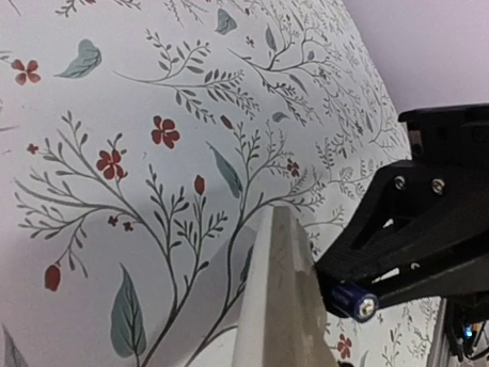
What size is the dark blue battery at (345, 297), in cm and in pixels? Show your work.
Physical span ≈ 1.8 cm
Endpoints: (328, 289), (375, 312)
Span in the image = sqrt((375 - 328)^2 + (312 - 289)^2) = 52 px
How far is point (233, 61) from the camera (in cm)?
22.8
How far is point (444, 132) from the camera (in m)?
0.158
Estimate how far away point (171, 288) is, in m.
0.133
